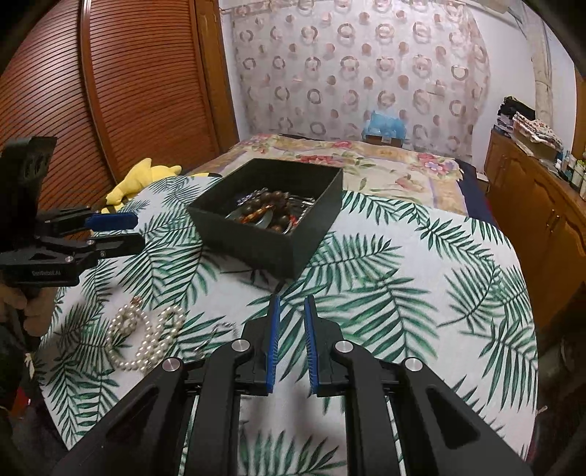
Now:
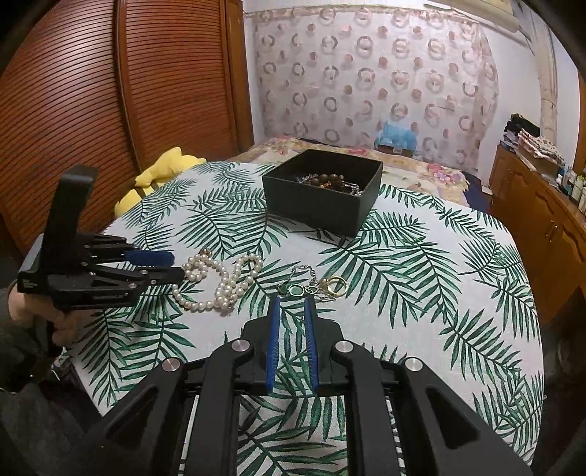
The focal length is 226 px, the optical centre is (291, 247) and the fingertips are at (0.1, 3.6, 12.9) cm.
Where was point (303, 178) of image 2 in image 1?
[244, 198]
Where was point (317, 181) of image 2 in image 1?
[258, 202]
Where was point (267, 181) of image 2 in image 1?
[191, 213]
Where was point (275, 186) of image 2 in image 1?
[200, 219]
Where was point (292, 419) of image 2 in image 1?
out of view
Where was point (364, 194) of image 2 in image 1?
[304, 223]
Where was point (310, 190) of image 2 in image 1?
[233, 226]
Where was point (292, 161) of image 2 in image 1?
[233, 176]
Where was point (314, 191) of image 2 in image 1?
[238, 227]
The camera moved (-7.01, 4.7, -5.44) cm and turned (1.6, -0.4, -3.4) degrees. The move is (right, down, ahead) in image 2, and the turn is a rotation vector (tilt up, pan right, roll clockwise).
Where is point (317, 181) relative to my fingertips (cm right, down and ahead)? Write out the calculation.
Match in image 1: (258, 202)
Lens distortion: small
Corrected for the turn = (258, 202) rotated by (-1.6, 0.4, 3.4) degrees = (262, 207)
Parallax in x = 262 − 317 = -55 px
Pixels from centre = 262 − 291 = -29 px
Depth = (focal length × move right − pixels from centre × move ahead) / parallax = (226 × (-7.01) − (-29) × (-5.44)) / (-55) = (-1584.26 − 157.76) / (-55) = -1742.02 / (-55) = 31.7 cm
Right of the camera ≈ 3.7 cm
Down from the camera ≈ -9.5 cm
Offset = (right, down, depth) − fingertips = (3.7, -9.5, 31.7) − (0.1, 3.6, 12.9) = (3.6, -13.1, 18.8) cm
Between the fingers? no
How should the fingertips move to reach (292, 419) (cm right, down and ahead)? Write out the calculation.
Match in image 1: out of view, so can't triangulate
Depth by eye ≈ 12.3 cm
Right of the camera ≈ 0.1 cm
Down from the camera ≈ 11.9 cm
Offset = (right, down, depth) − fingertips = (0.1, 11.9, 12.3) − (0.1, 3.6, 12.9) = (0.0, 8.3, -0.6) cm
Between the fingers? no
